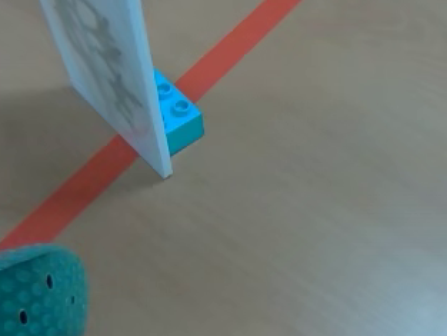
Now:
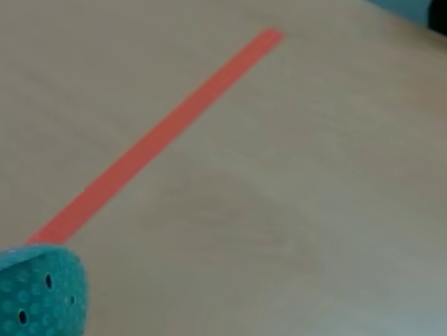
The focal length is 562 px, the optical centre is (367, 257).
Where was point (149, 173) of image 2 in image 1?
out of view
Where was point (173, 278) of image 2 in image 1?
[363, 87]
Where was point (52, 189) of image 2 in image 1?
out of view
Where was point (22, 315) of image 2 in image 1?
on the gripper
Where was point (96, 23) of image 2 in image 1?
out of view
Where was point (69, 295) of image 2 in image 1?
on the gripper
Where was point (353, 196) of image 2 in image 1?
out of view
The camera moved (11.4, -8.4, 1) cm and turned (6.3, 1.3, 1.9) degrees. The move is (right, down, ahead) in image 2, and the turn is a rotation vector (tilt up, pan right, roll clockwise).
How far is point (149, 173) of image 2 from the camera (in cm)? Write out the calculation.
Match in image 1: out of view, so can't triangulate
Estimated depth ~ 40.9 cm
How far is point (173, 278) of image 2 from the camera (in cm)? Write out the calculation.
Match in image 1: (363, 87)
Lens distortion: small
Without the rotation = (363, 87) rotated by (-6.3, -1.3, -1.9) degrees = (346, 153)
Shift in x = 346 - 173 = 173 px
Pixels from centre = 346 - 367 = -21 px
Depth = (focal length * move right - pixels from centre * move ahead) / shift = (562 * 11.4 - (-21) * 1) / 173 = (6406.8 - (-21)) / 173 = 6427.8 / 173 = 37.2 cm
